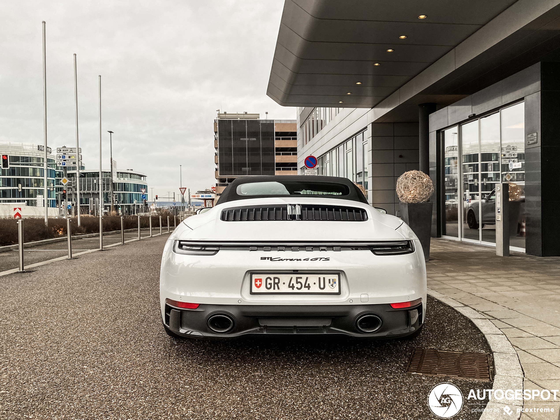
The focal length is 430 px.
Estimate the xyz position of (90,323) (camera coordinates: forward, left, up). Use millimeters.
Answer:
(3959, 1745, -1041)

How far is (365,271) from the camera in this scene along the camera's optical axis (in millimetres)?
2555

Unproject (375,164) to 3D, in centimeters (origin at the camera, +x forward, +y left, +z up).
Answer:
(1906, -422, 200)

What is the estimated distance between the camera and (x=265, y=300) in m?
2.53

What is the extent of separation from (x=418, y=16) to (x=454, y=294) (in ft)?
20.1

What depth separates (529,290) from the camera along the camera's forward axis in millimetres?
5211

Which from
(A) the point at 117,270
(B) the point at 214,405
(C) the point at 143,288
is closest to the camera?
(B) the point at 214,405

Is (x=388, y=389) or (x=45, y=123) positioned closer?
(x=388, y=389)

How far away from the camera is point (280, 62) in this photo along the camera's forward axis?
1288cm

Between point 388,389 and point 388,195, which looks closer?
point 388,389

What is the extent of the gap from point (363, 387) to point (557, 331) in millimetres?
2002

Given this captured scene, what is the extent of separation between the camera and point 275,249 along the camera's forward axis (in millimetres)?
2592

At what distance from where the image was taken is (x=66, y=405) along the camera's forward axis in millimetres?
2277

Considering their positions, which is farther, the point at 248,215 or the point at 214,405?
the point at 248,215

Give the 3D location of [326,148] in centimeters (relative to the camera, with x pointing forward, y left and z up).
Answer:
(2848, -308, 408)

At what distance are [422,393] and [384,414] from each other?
37cm

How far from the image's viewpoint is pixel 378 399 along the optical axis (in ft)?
7.66

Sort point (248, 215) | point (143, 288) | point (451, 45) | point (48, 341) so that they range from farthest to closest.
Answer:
point (451, 45) > point (143, 288) > point (48, 341) > point (248, 215)

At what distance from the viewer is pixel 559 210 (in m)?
8.83

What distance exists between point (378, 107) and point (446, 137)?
14.5 ft

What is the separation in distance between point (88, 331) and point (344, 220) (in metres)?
2.46

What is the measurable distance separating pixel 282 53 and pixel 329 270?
10609 mm

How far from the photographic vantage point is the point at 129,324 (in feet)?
12.8
